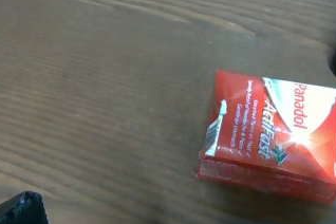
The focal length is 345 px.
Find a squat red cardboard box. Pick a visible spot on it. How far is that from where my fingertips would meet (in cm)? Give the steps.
Where the fingertips would meet: pixel (197, 208), depth: about 9.5 cm
Squat red cardboard box: pixel (274, 140), depth: about 20.5 cm
Forward = object depth - fingertip depth = 20.5 - 9.5 = 11.0 cm
Right of the fingertips: about 4.5 cm
Down from the fingertips: about -0.2 cm
Distance = sqrt(forward^2 + right^2 + down^2) = sqrt(11.0^2 + 4.5^2 + (-0.2)^2) = 11.9 cm
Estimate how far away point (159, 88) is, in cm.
27.0
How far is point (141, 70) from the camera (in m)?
0.281
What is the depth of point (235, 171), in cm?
20.6
